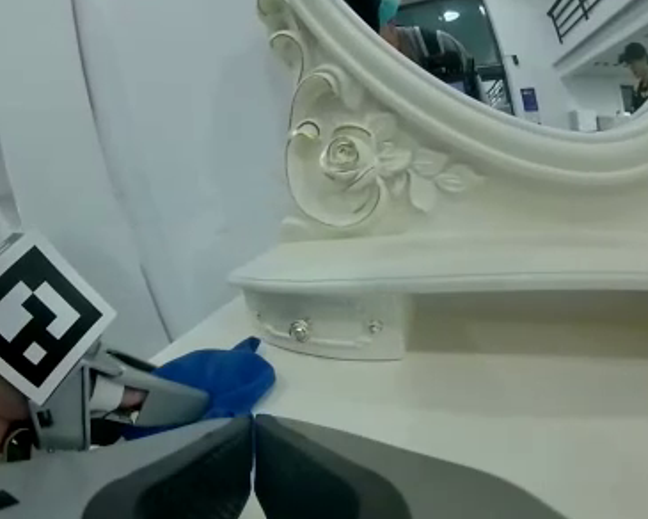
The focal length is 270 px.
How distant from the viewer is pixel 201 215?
1.554ft

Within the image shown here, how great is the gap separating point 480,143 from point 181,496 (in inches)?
12.56

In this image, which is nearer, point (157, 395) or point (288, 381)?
point (157, 395)

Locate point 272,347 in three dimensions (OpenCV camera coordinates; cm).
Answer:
(-5.6, 10.0, 29.2)

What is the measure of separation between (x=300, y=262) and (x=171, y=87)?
418 mm

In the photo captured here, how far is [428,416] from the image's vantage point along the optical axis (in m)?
0.186

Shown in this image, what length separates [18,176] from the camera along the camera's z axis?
0.327 meters

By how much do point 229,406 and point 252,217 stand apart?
12.11 inches

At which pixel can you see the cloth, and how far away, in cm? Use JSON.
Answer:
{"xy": [212, 375], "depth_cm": 20.2}

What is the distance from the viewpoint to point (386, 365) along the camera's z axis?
0.244 m

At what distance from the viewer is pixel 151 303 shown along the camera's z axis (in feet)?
2.068

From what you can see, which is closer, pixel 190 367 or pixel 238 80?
pixel 190 367

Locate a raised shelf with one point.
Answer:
(517, 272)

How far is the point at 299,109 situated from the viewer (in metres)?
0.305

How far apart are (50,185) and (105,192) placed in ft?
0.453

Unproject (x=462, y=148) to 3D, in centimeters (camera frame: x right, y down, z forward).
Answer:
(13.8, -10.7, 25.5)

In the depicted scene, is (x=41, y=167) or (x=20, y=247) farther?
(x=41, y=167)

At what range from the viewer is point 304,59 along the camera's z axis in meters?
0.279

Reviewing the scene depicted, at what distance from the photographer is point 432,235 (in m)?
0.303
